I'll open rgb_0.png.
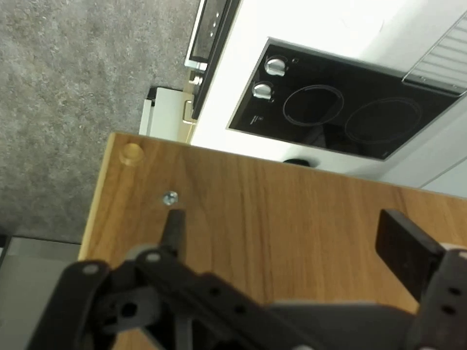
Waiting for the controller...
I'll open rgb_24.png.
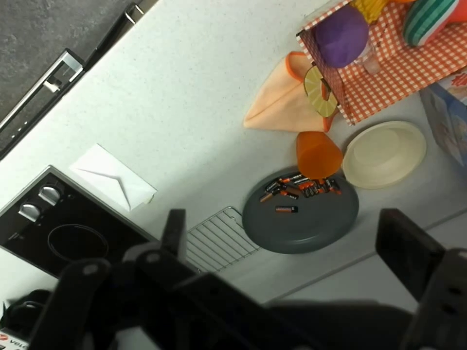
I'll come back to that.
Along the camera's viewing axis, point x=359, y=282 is 78 centimeters out.
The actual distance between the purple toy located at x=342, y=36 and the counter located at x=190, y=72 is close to 25 centimeters.
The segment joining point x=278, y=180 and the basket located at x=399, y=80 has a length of 30 centimeters.
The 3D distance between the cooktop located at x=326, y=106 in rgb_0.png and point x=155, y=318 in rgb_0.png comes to 86 centimeters.
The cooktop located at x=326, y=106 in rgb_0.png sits 91 centimeters from the camera.
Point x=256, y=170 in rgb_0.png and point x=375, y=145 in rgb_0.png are 95 centimeters apart.
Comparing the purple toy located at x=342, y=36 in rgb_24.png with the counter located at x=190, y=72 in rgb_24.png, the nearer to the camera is the purple toy.
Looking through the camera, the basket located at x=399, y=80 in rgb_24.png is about 57 centimeters away.
